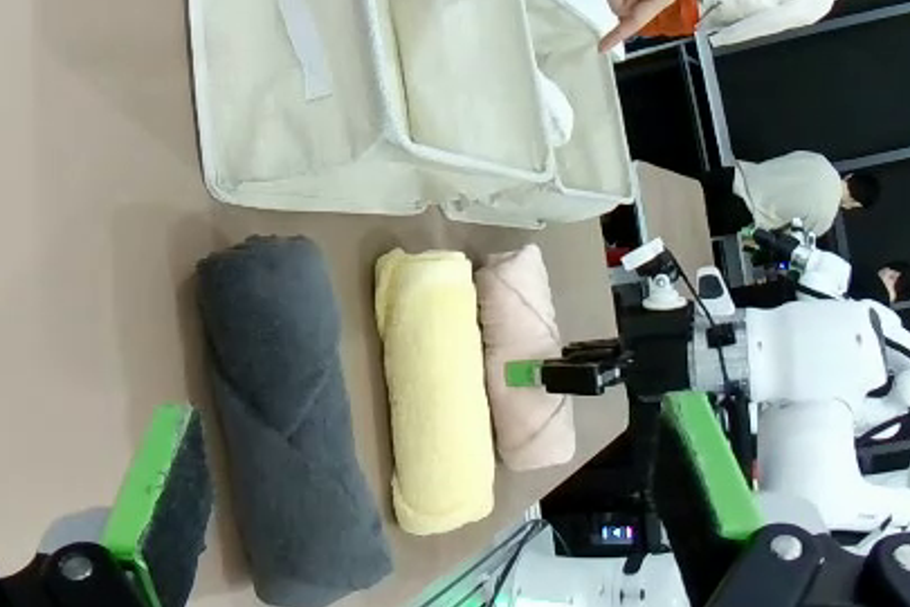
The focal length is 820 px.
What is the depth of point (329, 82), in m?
0.461
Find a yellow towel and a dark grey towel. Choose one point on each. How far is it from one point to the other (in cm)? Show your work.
Yellow towel: pixel (425, 297), depth ~ 59.6 cm
Dark grey towel: pixel (311, 522), depth ~ 40.9 cm
Difference in the image plane ~ 11.7 cm
Depth difference = 59.6 - 40.9 = 18.7 cm
Total distance = sqrt(difference in the image plane**2 + depth difference**2) = sqrt(11.7**2 + 18.7**2) = 22.1 cm
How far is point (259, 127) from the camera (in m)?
0.481
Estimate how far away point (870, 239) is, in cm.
403.0
